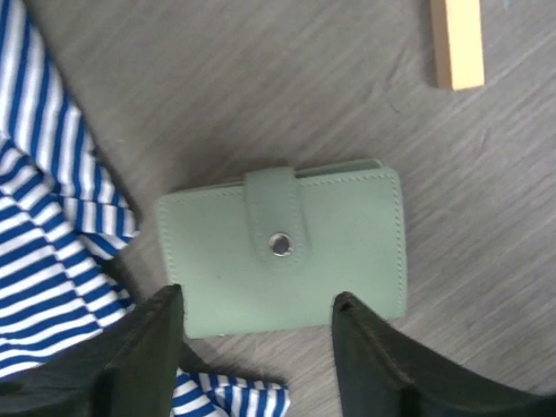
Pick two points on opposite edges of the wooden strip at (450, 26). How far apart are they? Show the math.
True size ≈ 1.9 cm
Edges: (432, 28), (481, 25)
Apparent size = √((481 − 432)² + (28 − 25)²) = 49 px
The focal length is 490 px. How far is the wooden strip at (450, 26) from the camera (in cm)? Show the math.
Distance from the camera = focal length × true size / apparent size = 490 × 1.9 / 49 = 19.0 cm
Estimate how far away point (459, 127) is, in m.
0.215
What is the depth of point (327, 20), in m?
0.205
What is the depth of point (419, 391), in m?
0.072
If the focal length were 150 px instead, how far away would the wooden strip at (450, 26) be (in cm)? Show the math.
Distance from the camera = focal length × true size / apparent size = 150 × 1.9 / 49 = 5.8 cm
